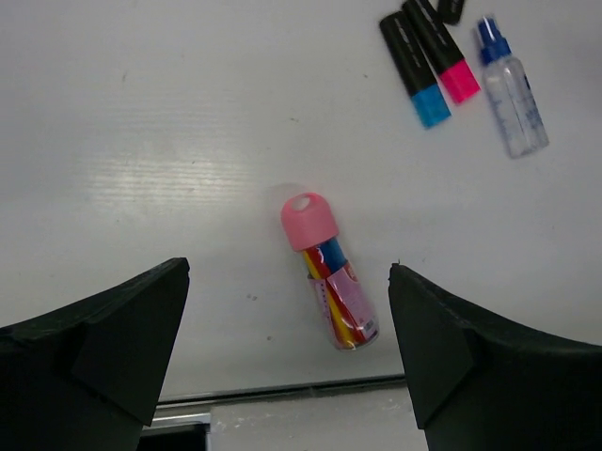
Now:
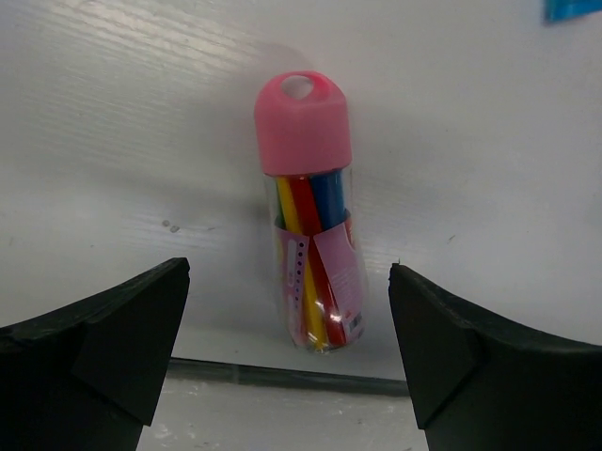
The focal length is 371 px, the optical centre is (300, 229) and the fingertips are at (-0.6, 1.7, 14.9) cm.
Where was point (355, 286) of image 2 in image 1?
[362, 303]
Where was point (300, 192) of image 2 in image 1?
[314, 256]
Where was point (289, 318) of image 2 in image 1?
[329, 332]
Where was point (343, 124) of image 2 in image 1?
[329, 214]
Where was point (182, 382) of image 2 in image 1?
[279, 404]
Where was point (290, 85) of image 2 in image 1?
[297, 202]
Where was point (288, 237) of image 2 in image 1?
[314, 282]
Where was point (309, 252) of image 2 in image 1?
[327, 287]
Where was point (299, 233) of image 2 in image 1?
[319, 278]
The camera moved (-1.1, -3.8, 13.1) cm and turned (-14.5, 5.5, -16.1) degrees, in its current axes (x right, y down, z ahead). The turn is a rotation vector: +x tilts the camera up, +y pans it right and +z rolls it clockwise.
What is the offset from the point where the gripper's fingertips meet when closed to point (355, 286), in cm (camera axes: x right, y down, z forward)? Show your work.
In image 1: (362, 303)
Lens distortion: small
Corrected for the turn = (362, 303) rotated by (14.5, -5.5, 16.1) degrees = (316, 218)
Disparity in y = 218 − 286 = -68 px
Pixels from centre = 218 − 229 = -11 px
Depth = (focal length × move down − pixels from centre × move ahead) / disparity = (371 × (-3.8) − (-11) × 13.1) / (-68) = (-1409.8 − (-144.1)) / (-68) = -1265.7 / (-68) = 18.6 cm
Right of the camera = (x − centre x) × depth / focal length = (355 − 300) × 18.6 / 371 = 2.8 cm
Down from the camera = (y − centre y) × depth / focal length = (286 − 229) × 18.6 / 371 = 2.9 cm
Offset = (right, down, depth) − fingertips = (2.8, 2.9, 18.6) − (-0.6, 1.7, 14.9) = (3.4, 1.2, 3.7) cm
Between the fingers? no
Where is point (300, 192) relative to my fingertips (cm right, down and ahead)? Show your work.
In image 1: (314, 256)
Lens distortion: small
Corrected for the turn = (314, 256) rotated by (14.5, -5.5, 16.1) degrees = (284, 160)
Disparity in y = 160 − 192 = -32 px
Pixels from centre = 160 − 229 = -69 px
Depth = (focal length × move down − pixels from centre × move ahead) / disparity = (371 × (-3.8) − (-69) × 13.1) / (-32) = (-1409.8 − (-903.9)) / (-32) = -505.9 / (-32) = 15.8 cm
Right of the camera = (x − centre x) × depth / focal length = (300 − 300) × 15.8 / 371 = 0.0 cm
Down from the camera = (y − centre y) × depth / focal length = (192 − 229) × 15.8 / 371 = -1.6 cm
Offset = (right, down, depth) − fingertips = (0.0, -1.6, 15.8) − (-0.6, 1.7, 14.9) = (0.6, -3.3, 0.9) cm
Between the fingers? no
